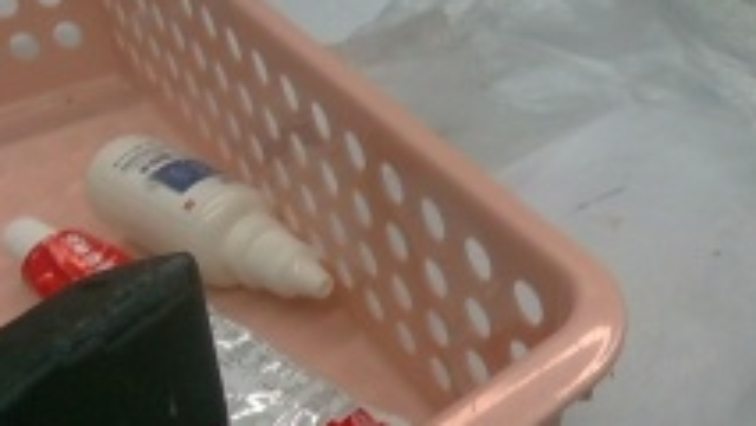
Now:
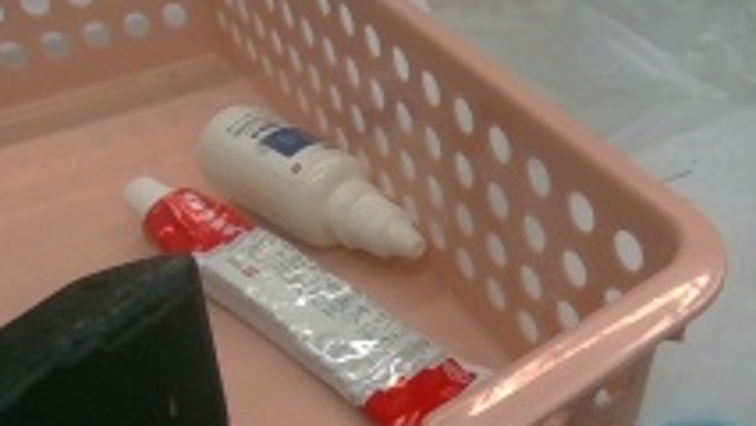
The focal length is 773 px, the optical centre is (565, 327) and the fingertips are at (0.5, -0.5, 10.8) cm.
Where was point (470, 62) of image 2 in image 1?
[355, 93]
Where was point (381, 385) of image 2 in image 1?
out of view
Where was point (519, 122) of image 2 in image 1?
[409, 160]
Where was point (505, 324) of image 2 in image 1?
[419, 371]
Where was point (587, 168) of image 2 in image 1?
[479, 213]
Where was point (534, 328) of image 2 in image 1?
[446, 377]
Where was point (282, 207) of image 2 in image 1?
[176, 247]
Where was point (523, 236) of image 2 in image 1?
[425, 280]
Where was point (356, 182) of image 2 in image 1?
[257, 218]
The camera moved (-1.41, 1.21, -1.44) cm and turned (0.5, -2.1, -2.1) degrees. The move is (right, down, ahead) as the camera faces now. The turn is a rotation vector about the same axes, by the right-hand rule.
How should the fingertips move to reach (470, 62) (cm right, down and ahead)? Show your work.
Same point in image 1: (355, 93)
Lens distortion: small
Without the rotation = (355, 93) rotated by (-0.5, 2.1, 2.1) degrees = (394, 95)
Parallax in x = 394 - 470 = -76 px
Pixels from centre = 394 - 565 = -171 px
Depth = (focal length · move right - pixels from centre · move ahead) / parallax = (773 · (-1.41) - (-171) · (-1.44)) / (-76) = (-1089.93 - 246.24) / (-76) = -1336.17 / (-76) = 17.6 cm
Right of the camera = (x - centre x) · depth / focal length = (470 - 565) · 17.6 / 773 = -2.2 cm
Down from the camera = (y - centre y) · depth / focal length = (62 - 327) · 17.6 / 773 = -6.0 cm
Offset = (right, down, depth) - fingertips = (-2.2, -6.0, 17.6) - (0.5, -0.5, 10.8) = (-2.7, -5.5, 6.8) cm
Between the fingers? no
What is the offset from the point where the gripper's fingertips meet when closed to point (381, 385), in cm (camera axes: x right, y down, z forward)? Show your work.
Same point in image 1: out of view, so can't triangulate
Depth ≈ 20.2 cm
Right of the camera = (x - centre x) · depth / focal length = (381 - 565) · 20.2 / 773 = -4.8 cm
Down from the camera = (y - centre y) · depth / focal length = (385 - 327) · 20.2 / 773 = 1.5 cm
Offset = (right, down, depth) - fingertips = (-4.8, 1.5, 20.2) - (0.5, -0.5, 10.8) = (-5.3, 2.0, 9.4) cm
Between the fingers? no
